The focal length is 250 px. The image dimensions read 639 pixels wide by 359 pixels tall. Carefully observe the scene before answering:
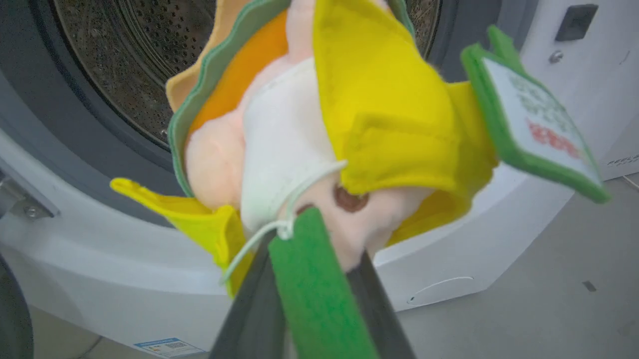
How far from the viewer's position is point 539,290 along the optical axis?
450 mm

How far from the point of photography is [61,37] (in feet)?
0.492

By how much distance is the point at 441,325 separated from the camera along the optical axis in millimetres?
436

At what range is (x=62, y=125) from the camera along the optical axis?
0.161 metres

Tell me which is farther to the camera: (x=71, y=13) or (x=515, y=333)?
(x=515, y=333)

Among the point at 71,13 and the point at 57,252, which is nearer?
the point at 71,13

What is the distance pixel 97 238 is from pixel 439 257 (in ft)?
1.277

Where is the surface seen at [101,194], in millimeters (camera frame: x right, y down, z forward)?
(-187, 18, 209)

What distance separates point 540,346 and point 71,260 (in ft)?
2.233

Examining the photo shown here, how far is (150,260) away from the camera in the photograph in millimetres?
255

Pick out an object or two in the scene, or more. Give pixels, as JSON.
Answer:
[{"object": "green felt strip", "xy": [314, 294]}]

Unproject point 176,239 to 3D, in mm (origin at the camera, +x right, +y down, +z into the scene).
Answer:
(-148, 69, 258)

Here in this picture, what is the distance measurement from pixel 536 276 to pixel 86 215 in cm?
72.3

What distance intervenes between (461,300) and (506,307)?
80 millimetres

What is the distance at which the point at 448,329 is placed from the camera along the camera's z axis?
0.429m

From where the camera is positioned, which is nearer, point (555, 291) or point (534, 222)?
point (534, 222)

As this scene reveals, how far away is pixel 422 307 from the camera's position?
461mm

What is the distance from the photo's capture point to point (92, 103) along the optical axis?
17.3 centimetres
